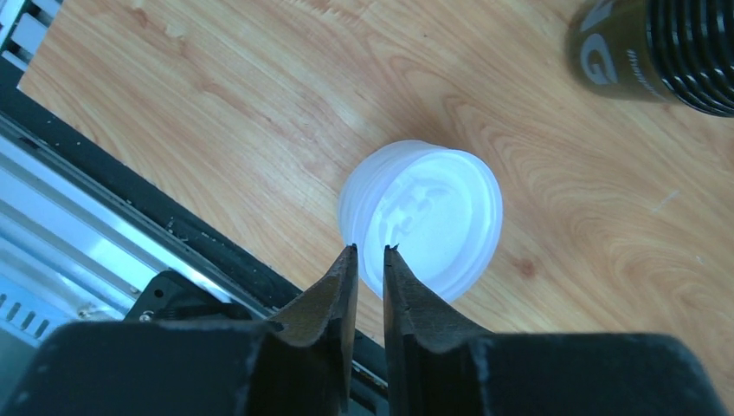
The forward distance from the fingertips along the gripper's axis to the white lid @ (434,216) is 5 centimeters.
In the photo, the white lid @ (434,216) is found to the right of the gripper.
